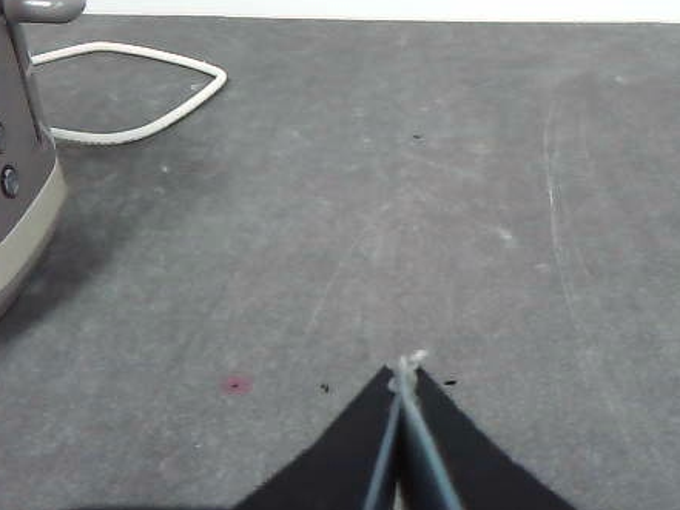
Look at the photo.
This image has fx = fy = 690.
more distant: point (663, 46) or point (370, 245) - point (663, 46)
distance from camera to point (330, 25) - 702 mm
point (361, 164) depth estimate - 457 mm
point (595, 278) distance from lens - 350 mm
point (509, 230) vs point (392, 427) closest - point (392, 427)
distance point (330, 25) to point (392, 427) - 651 mm
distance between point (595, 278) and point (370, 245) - 121 mm
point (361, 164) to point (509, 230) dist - 117 mm
